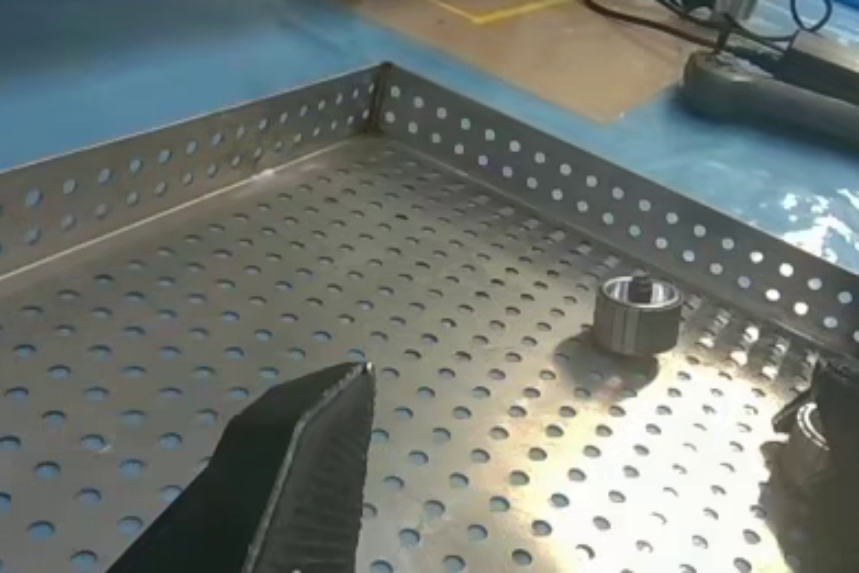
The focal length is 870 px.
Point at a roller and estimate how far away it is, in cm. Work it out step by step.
Position in the image: (636, 312)
Endpoints: (594, 316), (682, 316)
Size in pixels = 682 - 594 = 88 px
Real size: about 3.5 cm
Depth = focal length * real size / size in pixels = 870 * 3.5 / 88 = 34.6 cm
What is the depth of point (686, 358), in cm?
37.0
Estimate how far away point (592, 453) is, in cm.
30.4
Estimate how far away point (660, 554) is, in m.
0.27
